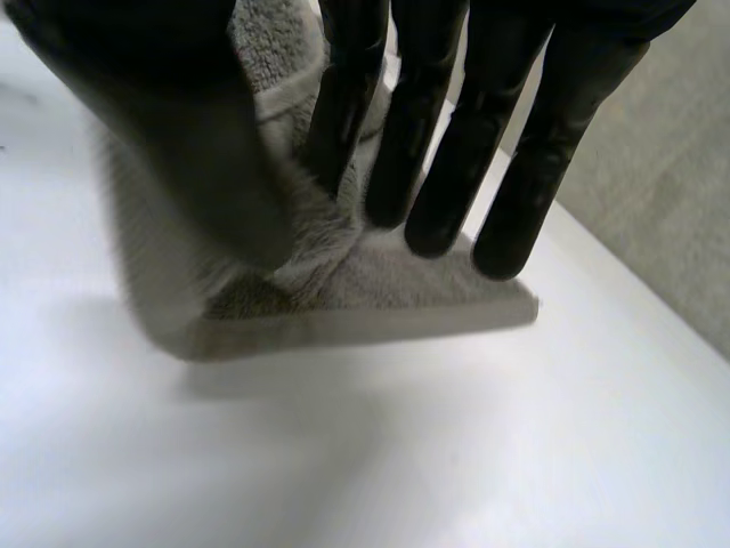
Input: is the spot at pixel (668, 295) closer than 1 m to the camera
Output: yes
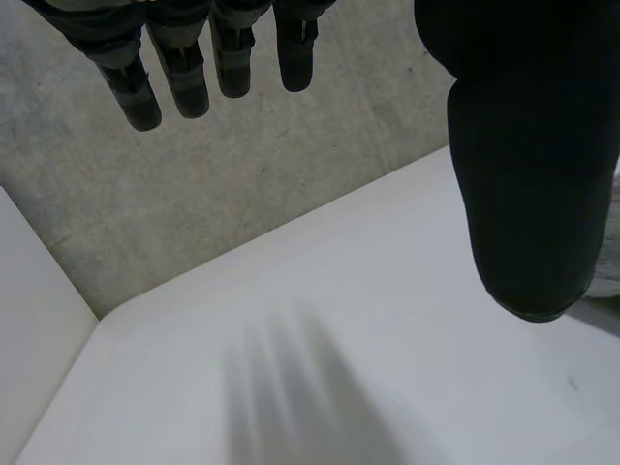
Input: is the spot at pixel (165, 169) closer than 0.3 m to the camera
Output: no
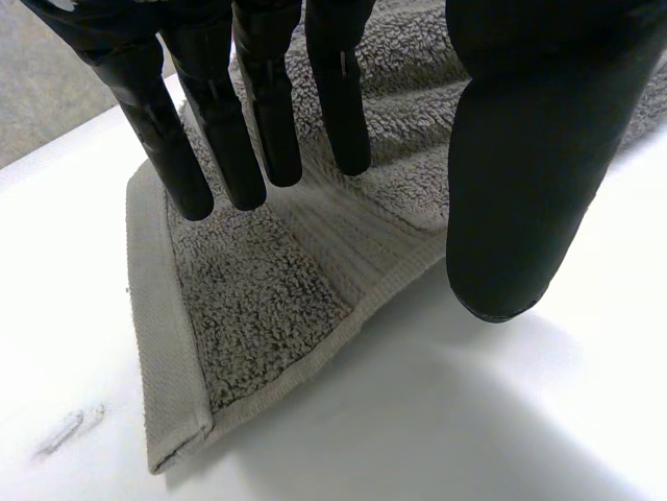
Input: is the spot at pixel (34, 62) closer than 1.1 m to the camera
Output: yes
